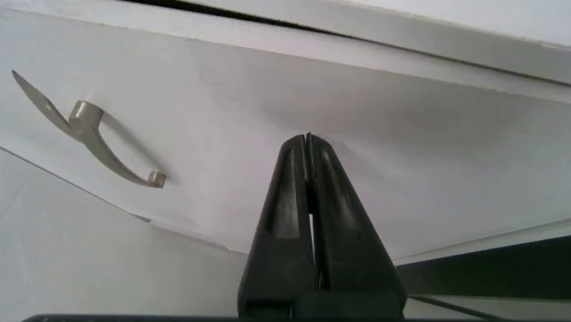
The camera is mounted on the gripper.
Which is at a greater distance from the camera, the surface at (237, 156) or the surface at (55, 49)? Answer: the surface at (237, 156)
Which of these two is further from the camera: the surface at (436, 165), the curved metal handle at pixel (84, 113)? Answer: the curved metal handle at pixel (84, 113)
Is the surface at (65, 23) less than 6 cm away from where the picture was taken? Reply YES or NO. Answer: NO
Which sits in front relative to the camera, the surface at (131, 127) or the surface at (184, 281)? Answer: the surface at (131, 127)
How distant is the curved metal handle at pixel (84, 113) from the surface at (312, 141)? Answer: 13 cm
